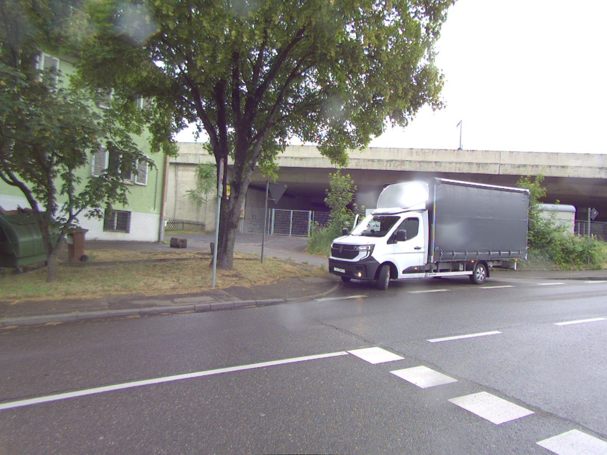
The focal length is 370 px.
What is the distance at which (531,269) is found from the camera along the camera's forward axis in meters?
16.9

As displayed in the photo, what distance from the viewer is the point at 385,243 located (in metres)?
10.7

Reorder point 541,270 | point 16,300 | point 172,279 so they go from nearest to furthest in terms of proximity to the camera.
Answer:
1. point 16,300
2. point 172,279
3. point 541,270

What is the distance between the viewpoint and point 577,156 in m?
28.1

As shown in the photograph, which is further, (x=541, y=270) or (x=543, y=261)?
(x=543, y=261)

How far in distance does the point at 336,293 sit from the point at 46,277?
685 centimetres

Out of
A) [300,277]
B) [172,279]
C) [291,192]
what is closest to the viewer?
[172,279]

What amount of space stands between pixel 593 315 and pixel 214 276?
28.1ft

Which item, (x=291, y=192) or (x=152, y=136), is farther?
(x=291, y=192)

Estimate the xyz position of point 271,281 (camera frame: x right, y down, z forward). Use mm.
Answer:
(-890, 1434, 10259)

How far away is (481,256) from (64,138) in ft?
40.9

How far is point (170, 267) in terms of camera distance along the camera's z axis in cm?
1079

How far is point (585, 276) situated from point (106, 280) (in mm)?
17314

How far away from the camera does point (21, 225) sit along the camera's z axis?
29.1 ft

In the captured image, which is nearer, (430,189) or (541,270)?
(430,189)

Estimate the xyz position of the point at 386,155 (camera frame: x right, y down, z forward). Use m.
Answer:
(6.63, -5.51, 29.86)

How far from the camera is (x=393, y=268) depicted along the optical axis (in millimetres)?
10974

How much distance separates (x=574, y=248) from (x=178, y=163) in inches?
1133

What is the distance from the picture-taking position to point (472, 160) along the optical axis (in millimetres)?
28981

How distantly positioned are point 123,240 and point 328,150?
9572mm

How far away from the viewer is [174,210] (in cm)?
3251

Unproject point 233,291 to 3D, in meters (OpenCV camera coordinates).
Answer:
(-1.66, 1.47, 8.83)

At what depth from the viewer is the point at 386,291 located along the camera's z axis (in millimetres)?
10446
